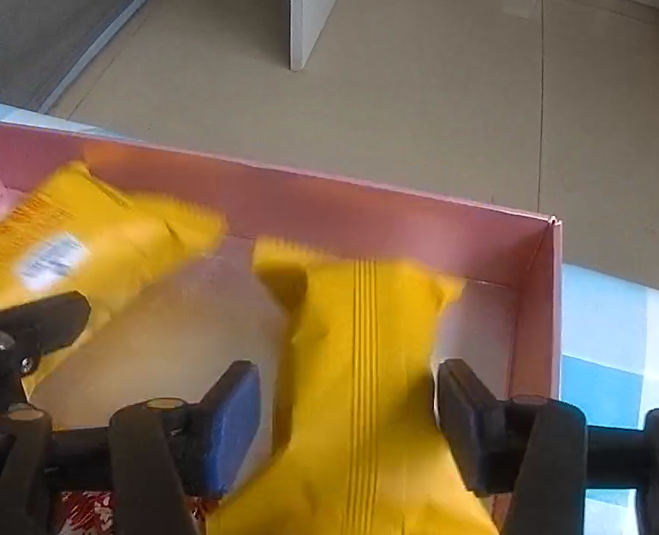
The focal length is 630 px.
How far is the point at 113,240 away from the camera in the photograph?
209 millimetres

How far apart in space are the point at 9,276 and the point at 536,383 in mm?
171

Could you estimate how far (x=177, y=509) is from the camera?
0.223 ft

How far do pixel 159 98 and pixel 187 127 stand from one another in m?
0.069

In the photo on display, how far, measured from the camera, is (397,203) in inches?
8.89

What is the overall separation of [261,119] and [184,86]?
0.398ft

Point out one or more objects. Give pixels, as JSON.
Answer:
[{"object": "plain yellow packet", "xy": [371, 373]}]

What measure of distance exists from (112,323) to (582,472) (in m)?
0.204

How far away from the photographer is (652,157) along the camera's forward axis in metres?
0.774

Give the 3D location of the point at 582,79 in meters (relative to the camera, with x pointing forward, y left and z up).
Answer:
(0.853, -0.370, 0.272)

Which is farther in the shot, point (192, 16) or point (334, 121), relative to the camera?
point (192, 16)

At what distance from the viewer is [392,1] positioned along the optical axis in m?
0.936

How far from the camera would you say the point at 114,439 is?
8.6 cm

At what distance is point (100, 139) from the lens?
0.784 ft

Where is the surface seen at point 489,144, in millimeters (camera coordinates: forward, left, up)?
(770, -201, 153)

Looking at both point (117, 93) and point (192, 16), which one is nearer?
point (117, 93)

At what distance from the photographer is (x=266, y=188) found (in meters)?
0.237

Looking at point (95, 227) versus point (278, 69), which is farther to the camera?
point (278, 69)
